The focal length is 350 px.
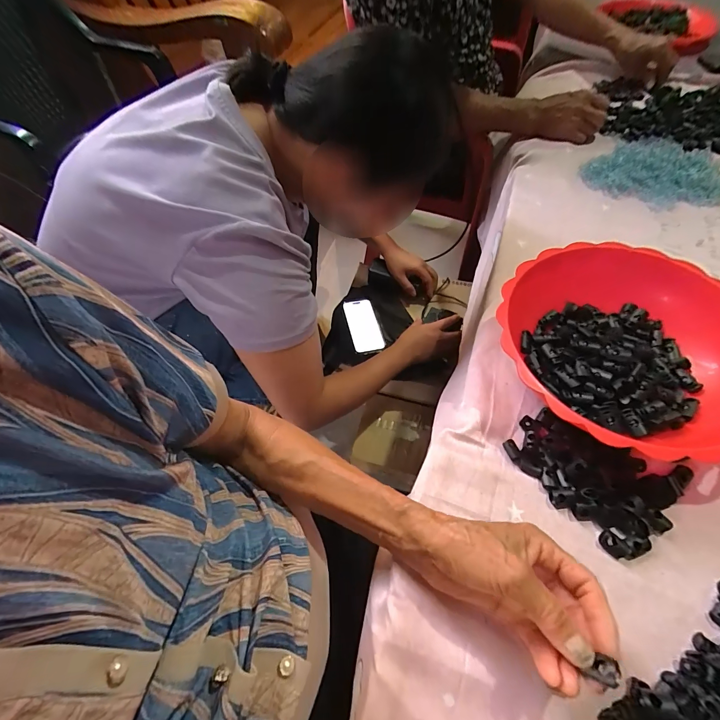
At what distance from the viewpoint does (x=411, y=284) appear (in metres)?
0.819

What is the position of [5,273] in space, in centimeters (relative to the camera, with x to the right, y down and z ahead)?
(-15.3, -3.7, 14.9)

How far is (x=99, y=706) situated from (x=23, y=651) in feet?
0.165

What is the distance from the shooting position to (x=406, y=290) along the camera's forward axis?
2.693ft

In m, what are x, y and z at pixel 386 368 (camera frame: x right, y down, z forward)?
(0.052, 0.016, 0.672)

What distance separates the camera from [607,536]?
0.304 metres

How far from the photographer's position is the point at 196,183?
398mm

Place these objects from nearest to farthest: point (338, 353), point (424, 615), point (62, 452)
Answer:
point (62, 452), point (424, 615), point (338, 353)

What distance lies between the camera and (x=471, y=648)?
268 millimetres

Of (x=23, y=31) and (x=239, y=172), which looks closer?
(x=239, y=172)

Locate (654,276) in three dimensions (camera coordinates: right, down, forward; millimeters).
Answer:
(337, -96, 396)

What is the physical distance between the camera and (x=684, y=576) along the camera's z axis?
29.1 centimetres

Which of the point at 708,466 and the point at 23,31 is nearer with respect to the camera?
the point at 708,466

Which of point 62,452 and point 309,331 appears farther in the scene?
point 309,331

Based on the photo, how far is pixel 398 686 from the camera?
10.14 inches

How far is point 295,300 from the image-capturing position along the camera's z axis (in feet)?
1.506

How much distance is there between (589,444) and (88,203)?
64.2 cm

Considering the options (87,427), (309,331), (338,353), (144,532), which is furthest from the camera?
(338,353)

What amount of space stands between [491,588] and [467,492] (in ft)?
0.325

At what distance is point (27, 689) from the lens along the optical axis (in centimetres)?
14.6

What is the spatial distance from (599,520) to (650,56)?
1.047 meters

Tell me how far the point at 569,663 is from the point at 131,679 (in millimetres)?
255

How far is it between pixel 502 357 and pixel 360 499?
0.796ft
